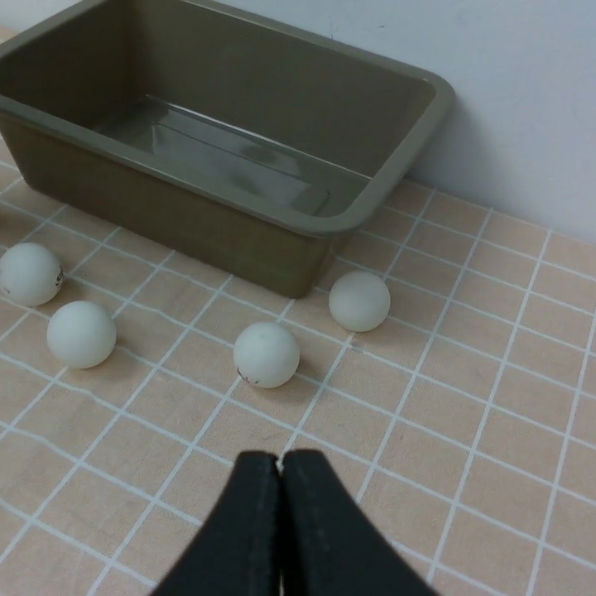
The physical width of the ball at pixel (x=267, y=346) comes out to 4 centimeters.
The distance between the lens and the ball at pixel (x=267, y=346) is 44 centimeters.
